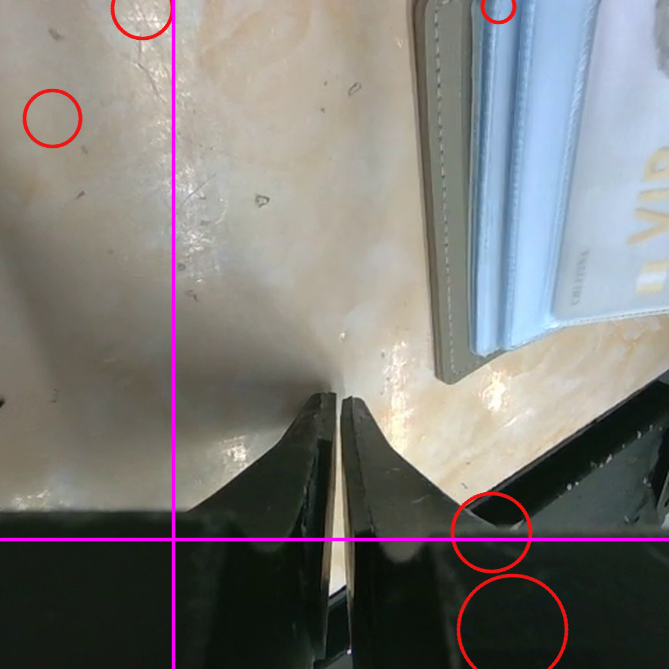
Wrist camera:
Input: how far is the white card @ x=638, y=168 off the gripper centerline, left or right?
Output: 7.6 centimeters to the right
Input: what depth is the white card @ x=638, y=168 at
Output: 14.8 centimeters
